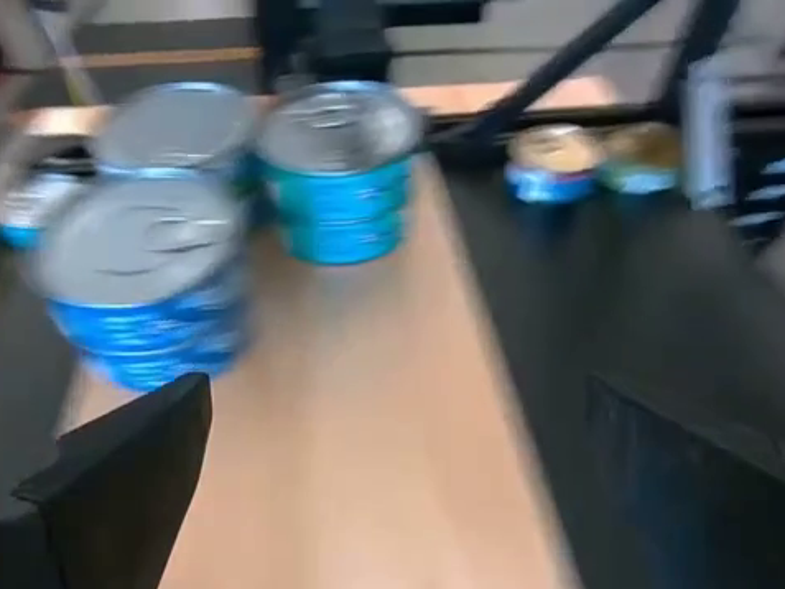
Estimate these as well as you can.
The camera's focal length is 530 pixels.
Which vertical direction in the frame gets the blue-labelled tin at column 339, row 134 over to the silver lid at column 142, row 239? down
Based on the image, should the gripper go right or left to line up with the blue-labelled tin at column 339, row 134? left
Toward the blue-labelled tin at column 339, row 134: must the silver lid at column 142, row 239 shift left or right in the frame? right
